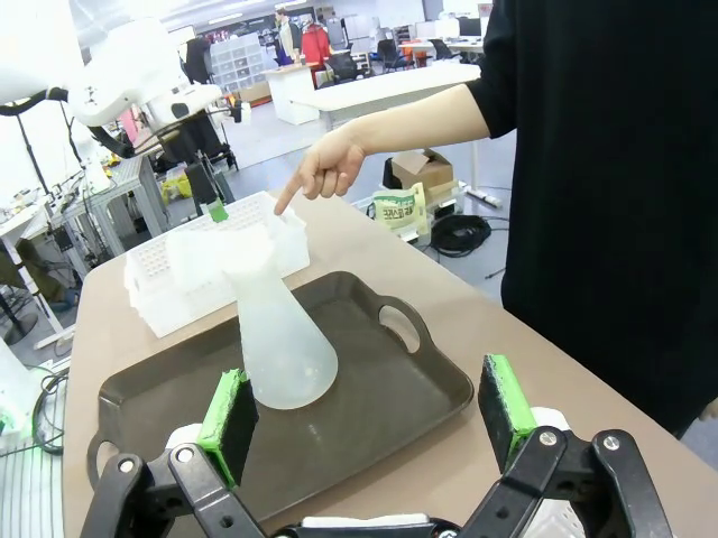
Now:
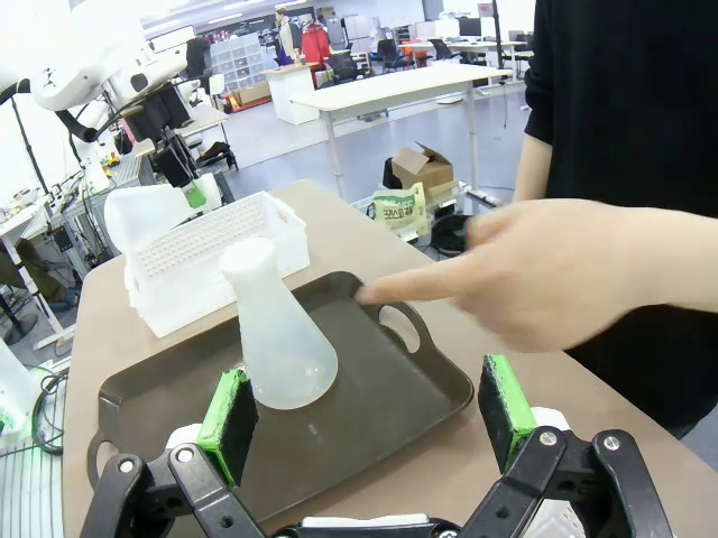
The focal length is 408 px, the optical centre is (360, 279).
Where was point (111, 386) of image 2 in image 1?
[111, 386]
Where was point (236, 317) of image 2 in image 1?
[236, 317]
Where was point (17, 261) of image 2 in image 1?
[17, 261]
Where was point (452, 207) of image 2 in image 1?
[452, 207]
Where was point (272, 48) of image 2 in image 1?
[272, 48]
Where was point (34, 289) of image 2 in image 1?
[34, 289]
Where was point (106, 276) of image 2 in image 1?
[106, 276]
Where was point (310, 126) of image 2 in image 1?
[310, 126]
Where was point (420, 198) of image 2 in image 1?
[420, 198]
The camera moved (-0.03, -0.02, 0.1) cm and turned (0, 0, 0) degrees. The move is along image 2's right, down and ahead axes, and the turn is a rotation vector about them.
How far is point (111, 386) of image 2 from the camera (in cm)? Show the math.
Same point in image 1: (111, 386)
Lens distortion: too large to triangulate
Estimated depth: about 45.4 cm
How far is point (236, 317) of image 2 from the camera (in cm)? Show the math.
Same point in image 1: (236, 317)
Lens distortion: small
With the camera's turn undone = (236, 317) rotated by (0, 0, 0) degrees = (236, 317)
Parallax in x = 236 - 236 = 0 px, too small to triangulate
Estimated depth: about 52.0 cm
